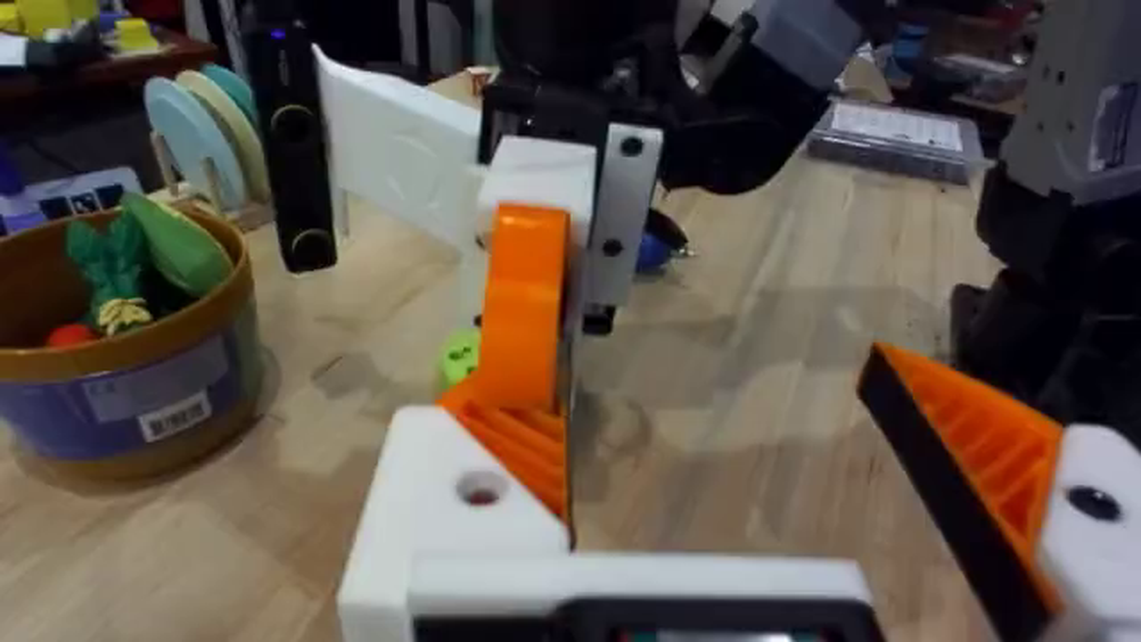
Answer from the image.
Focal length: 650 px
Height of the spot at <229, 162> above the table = 0.064 m
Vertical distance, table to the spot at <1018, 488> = 0.213 m
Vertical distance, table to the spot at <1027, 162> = 0.161 m
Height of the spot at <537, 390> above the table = 0.178 m
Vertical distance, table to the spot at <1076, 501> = 0.216 m
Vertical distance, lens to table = 0.283 m
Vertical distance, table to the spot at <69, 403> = 0.068 m
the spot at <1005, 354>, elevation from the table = 0.033 m
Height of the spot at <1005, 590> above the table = 0.205 m
